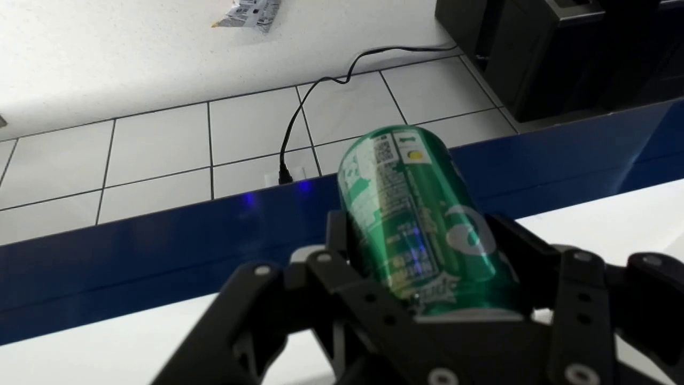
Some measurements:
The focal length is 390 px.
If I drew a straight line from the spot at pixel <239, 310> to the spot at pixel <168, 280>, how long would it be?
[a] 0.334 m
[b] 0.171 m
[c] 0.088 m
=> b
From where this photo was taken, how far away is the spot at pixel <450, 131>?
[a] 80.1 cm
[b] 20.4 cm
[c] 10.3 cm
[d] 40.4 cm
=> a
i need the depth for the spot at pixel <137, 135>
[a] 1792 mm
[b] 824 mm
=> b
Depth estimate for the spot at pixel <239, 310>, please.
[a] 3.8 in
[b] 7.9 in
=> a
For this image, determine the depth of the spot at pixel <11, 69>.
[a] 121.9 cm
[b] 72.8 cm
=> b
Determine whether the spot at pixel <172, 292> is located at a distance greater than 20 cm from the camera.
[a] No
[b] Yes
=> b
